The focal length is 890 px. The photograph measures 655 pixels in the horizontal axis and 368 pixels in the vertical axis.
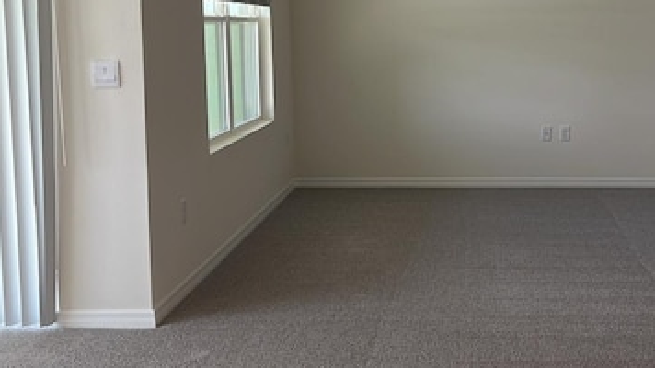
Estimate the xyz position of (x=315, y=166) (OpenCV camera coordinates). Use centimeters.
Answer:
(-9, -14, 709)

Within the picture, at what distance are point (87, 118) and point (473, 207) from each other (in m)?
3.12

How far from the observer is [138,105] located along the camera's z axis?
3.78 m

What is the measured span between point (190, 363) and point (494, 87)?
158 inches

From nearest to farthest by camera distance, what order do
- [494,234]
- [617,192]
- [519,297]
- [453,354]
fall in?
[453,354] < [519,297] < [494,234] < [617,192]

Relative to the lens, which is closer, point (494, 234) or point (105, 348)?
point (105, 348)

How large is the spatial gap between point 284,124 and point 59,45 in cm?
299

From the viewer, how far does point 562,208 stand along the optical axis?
6019 millimetres

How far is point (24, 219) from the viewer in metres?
3.84

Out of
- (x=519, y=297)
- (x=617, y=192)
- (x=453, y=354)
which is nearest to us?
(x=453, y=354)

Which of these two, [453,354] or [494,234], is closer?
[453,354]

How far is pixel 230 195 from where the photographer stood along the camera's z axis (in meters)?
5.19

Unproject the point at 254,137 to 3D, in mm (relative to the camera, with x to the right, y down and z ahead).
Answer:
(-457, -301, 5744)

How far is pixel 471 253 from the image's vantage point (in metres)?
4.95

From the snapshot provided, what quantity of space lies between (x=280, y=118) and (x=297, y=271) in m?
2.07

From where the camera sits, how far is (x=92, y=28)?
12.3ft

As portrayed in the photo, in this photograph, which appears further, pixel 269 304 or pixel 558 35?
pixel 558 35

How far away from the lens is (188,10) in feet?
14.4

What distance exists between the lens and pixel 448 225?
18.5 ft

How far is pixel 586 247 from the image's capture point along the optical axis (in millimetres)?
4989

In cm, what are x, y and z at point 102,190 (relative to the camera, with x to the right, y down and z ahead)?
(-94, 2, 387)

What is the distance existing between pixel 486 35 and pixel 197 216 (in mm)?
3115

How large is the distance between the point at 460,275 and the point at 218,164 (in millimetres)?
1447
